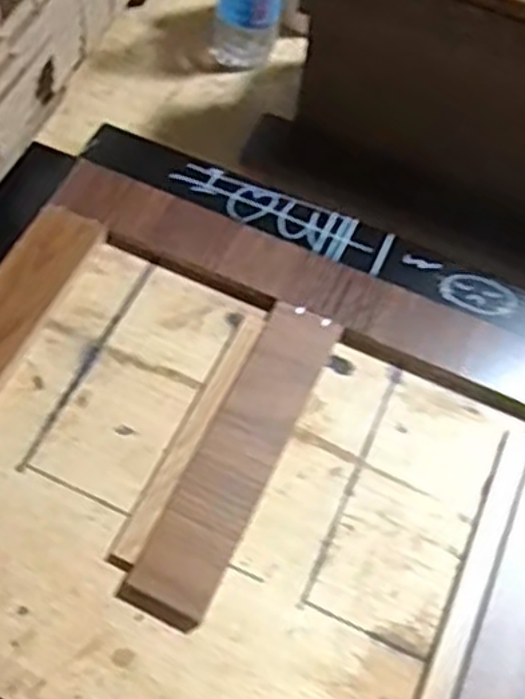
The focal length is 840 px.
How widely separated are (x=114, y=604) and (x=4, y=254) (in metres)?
0.321

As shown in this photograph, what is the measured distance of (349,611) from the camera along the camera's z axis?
61.3cm

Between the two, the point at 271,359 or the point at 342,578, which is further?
the point at 271,359

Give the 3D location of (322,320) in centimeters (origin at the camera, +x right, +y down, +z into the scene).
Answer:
(5.1, -2.5, 72.2)

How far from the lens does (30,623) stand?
23.12 inches

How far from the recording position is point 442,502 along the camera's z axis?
26.16 inches

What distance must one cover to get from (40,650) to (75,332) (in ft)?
0.855

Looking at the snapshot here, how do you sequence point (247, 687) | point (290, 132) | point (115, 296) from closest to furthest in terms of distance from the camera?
point (247, 687) → point (115, 296) → point (290, 132)

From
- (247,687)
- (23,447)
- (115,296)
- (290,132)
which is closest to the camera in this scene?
(247,687)

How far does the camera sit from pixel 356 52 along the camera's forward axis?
751mm

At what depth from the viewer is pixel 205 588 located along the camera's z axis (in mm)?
599

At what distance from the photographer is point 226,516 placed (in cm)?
62.8

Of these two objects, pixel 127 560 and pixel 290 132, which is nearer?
pixel 127 560

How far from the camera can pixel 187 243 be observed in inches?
29.46

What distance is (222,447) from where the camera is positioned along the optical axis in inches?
25.98

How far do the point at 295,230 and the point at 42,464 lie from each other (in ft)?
1.018

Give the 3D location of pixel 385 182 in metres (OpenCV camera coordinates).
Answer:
(0.120, -0.165, 0.833)

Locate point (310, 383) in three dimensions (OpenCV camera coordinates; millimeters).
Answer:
(39, 28, 702)

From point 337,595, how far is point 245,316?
0.242m

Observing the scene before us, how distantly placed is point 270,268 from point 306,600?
0.931 ft

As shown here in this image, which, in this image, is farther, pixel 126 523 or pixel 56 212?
pixel 56 212

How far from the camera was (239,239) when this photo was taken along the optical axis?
75.3 centimetres

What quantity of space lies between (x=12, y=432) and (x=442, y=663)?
0.361 meters
